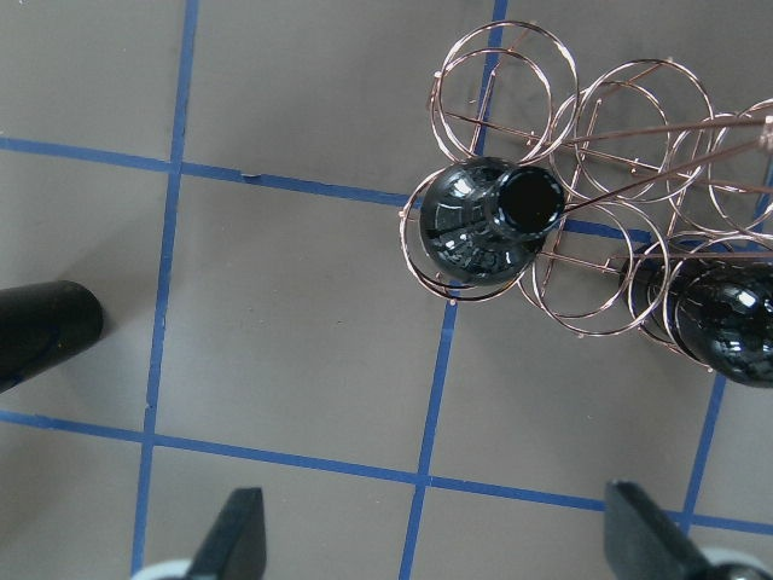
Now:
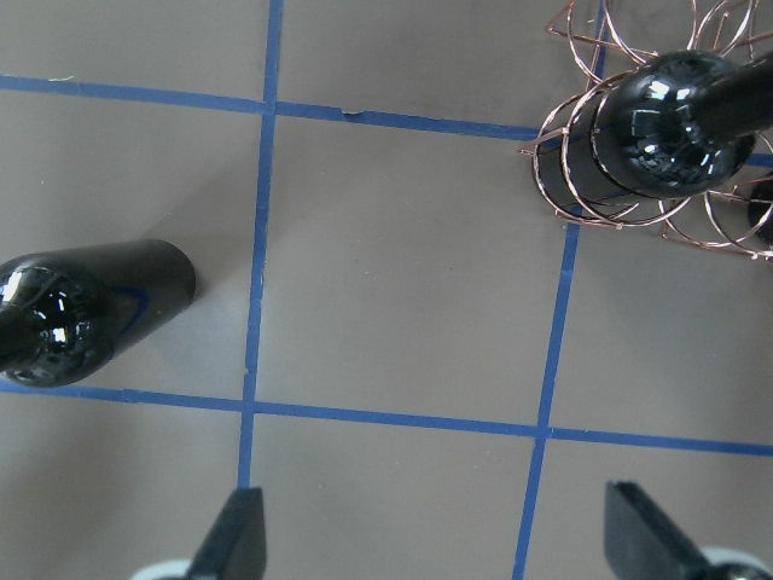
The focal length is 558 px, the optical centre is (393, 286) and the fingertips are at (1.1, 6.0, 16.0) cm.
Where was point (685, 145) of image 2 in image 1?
[482, 241]
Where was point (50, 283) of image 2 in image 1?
out of view
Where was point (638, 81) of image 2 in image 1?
[450, 176]
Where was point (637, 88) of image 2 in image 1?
[446, 183]
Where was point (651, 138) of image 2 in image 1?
[451, 233]
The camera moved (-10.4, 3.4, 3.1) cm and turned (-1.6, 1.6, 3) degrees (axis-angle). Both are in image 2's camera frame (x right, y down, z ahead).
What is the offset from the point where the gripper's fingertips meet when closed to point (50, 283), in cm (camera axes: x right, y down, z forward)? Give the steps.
In image 1: out of view, so can't triangulate
Estimated depth: about 28.2 cm
Right of the camera = (x - centre x) * depth / focal length = (50 - 393) * 28.2 / 558 = -17.3 cm
Down from the camera = (y - centre y) * depth / focal length = (283 - 286) * 28.2 / 558 = -0.2 cm
From the fingertips = (right, down, depth) - fingertips = (-17.3, -0.2, 28.2) - (1.1, 6.0, 16.0) = (-18.4, -6.2, 12.2) cm
Would closing now pinch that exact spot? no
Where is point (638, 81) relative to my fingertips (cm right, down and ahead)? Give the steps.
In image 1: (450, 176)
Lens distortion: small
Corrected for the turn = (450, 176) rotated by (1.6, -1.6, -3) degrees = (428, 158)
Disparity in x = 428 - 638 = -210 px
Pixels from centre = 428 - 393 = 35 px
Depth = (focal length * move right - pixels from centre * move ahead) / disparity = (558 * (-10.4) - 35 * 3.1) / (-210) = (-5803.2 - 108.5) / (-210) = -5911.7 / (-210) = 28.2 cm
Right of the camera = (x - centre x) * depth / focal length = (638 - 393) * 28.2 / 558 = 12.4 cm
Down from the camera = (y - centre y) * depth / focal length = (81 - 286) * 28.2 / 558 = -10.4 cm
From the fingertips = (right, down, depth) - fingertips = (12.4, -10.4, 28.2) - (1.1, 6.0, 16.0) = (11.3, -16.4, 12.2) cm
Would closing now pinch that exact spot? no
